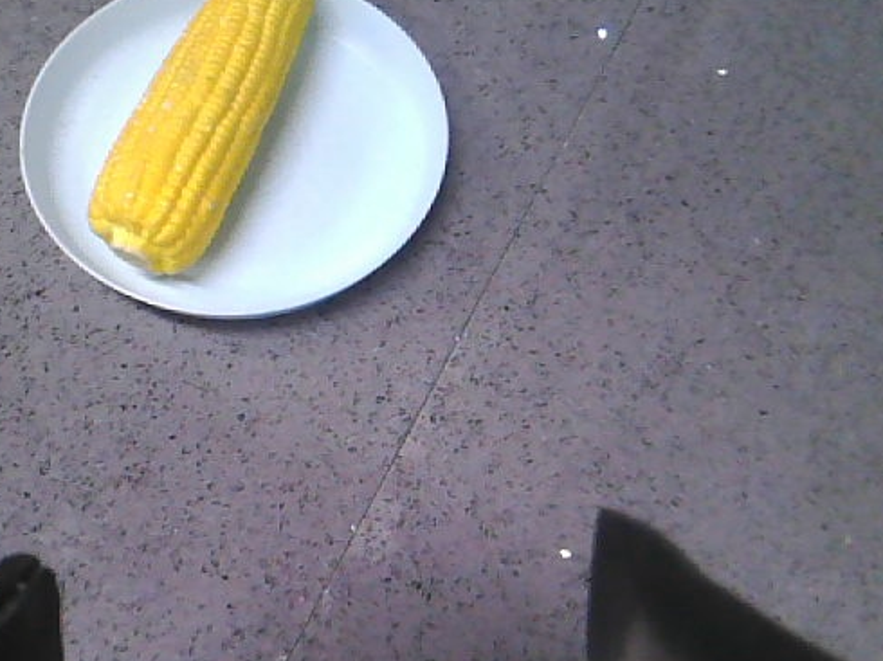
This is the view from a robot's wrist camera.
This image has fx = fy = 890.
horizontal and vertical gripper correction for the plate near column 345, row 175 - right 0.9 centimeters and up 1.3 centimeters
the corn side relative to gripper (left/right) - left
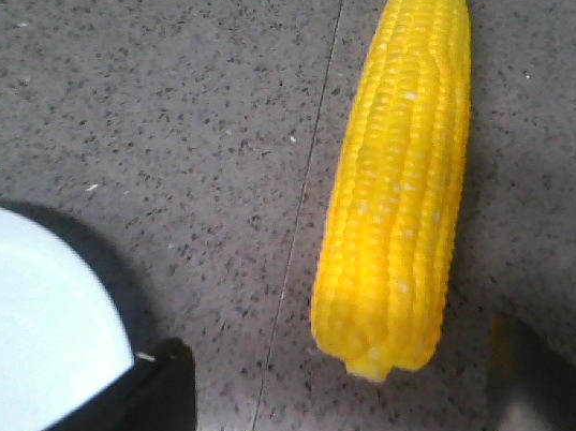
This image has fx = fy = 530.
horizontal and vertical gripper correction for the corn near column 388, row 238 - right 1.5 centimeters and up 0.4 centimeters
